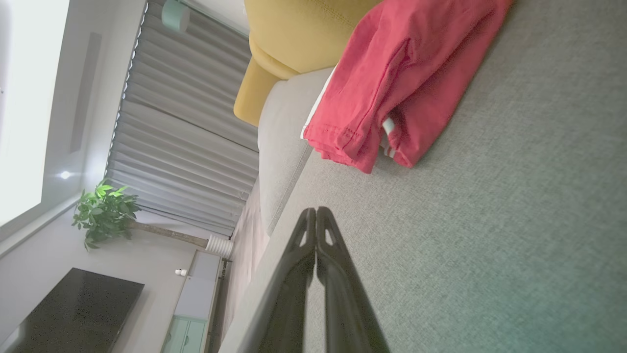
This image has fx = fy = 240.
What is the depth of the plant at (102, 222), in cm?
304.0
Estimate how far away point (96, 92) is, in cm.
290.3
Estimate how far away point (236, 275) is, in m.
2.732
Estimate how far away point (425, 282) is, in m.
0.153
